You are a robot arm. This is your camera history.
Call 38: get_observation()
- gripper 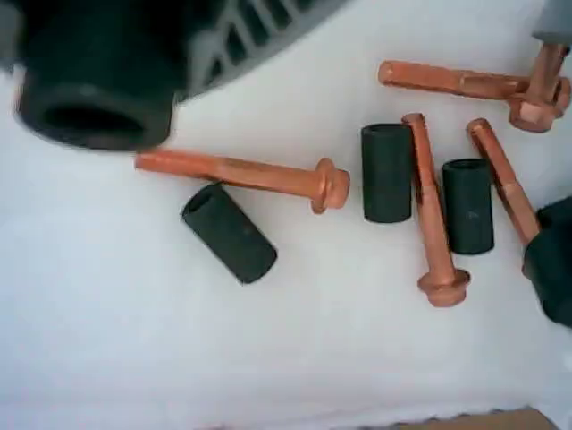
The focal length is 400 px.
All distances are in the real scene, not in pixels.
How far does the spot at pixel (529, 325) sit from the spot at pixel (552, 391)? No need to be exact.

4 cm

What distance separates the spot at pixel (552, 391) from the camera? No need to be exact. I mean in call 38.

24 cm

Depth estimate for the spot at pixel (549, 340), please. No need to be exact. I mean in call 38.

25 cm

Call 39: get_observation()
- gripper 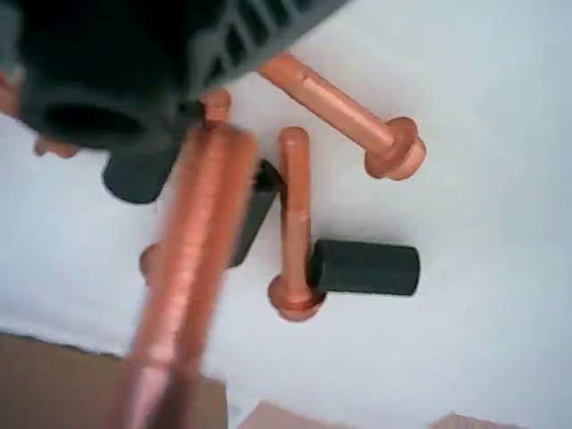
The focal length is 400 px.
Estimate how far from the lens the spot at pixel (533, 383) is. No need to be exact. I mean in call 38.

25 cm

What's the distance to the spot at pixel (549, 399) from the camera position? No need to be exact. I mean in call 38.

24 cm

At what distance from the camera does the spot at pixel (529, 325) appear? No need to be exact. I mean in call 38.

25 cm

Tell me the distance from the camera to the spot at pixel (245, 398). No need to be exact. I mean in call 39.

18 cm

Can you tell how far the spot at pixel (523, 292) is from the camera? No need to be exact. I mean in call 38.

26 cm

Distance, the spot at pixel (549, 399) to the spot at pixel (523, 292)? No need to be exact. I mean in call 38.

6 cm

